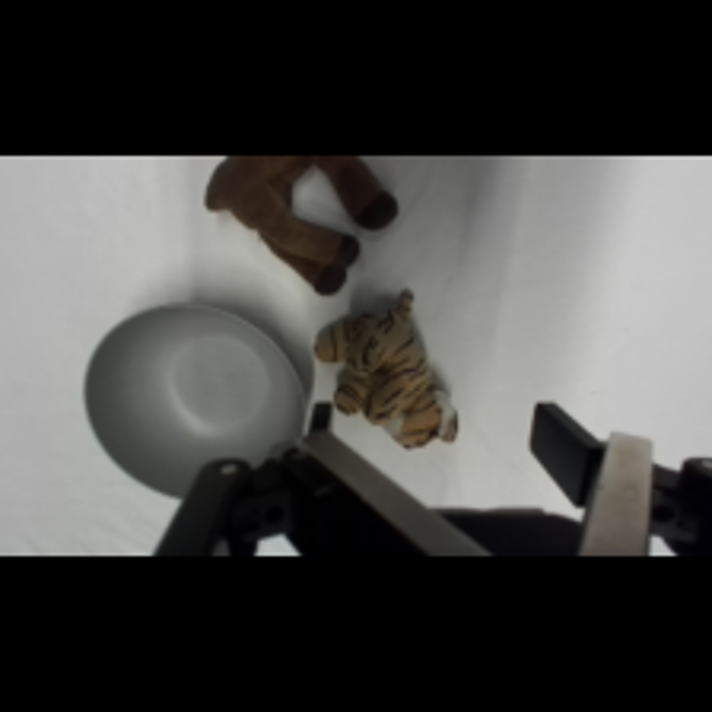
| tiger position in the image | (386,370) |
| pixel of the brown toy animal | (274,214) |
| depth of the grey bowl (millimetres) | 368 |
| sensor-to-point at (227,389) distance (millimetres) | 369 |
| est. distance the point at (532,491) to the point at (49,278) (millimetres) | 508 |
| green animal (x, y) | Green animal not visible. |
